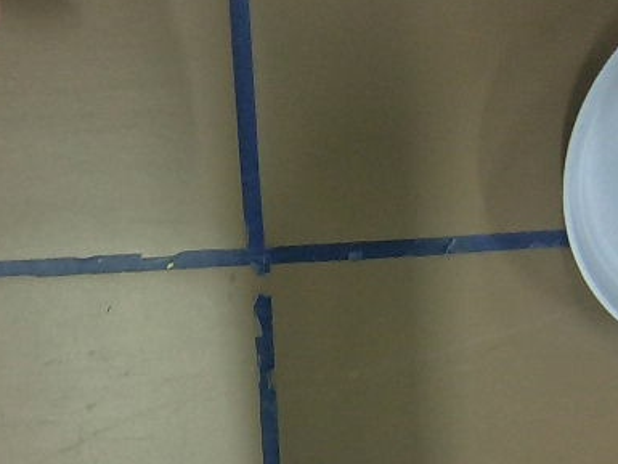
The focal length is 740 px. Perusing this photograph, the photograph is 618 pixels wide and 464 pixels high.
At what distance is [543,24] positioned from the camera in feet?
1.30

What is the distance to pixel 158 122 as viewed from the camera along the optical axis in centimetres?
38.7

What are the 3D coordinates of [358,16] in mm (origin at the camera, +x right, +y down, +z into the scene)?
(25, -108, 388)

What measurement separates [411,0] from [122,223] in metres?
0.19

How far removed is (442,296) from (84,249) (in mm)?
198

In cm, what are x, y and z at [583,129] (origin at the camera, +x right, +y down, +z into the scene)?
(14.2, -5.3, 39.9)

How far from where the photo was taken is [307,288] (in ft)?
1.35

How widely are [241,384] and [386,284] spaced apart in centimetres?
9.9

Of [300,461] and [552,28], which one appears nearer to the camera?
[552,28]

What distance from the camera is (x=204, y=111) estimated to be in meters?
0.39

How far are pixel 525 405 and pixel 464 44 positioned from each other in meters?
0.21

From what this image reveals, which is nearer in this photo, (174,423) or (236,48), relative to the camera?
(236,48)

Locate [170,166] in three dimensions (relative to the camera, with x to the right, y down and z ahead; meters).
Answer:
(-0.073, -0.035, 0.392)

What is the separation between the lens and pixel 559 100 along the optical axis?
40.5 centimetres

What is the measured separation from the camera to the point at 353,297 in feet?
1.36

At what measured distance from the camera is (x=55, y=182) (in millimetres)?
388

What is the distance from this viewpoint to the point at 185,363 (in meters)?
0.41

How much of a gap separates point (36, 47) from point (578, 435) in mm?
371

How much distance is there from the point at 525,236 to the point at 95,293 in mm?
238

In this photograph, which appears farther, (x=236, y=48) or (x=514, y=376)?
(x=514, y=376)

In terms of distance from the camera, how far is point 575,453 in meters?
0.44
